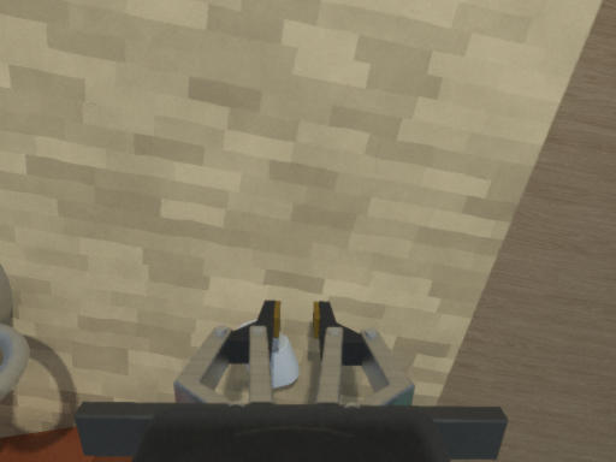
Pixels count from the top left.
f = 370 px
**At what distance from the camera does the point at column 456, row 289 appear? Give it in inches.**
7.8 in.

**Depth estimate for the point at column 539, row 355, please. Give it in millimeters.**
977 mm.

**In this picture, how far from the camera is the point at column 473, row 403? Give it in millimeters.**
1039 mm.

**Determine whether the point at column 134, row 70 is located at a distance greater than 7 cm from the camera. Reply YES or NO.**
YES.

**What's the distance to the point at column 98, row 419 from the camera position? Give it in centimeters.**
10.8 cm.

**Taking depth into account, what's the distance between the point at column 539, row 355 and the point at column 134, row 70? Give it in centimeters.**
114.5 cm.

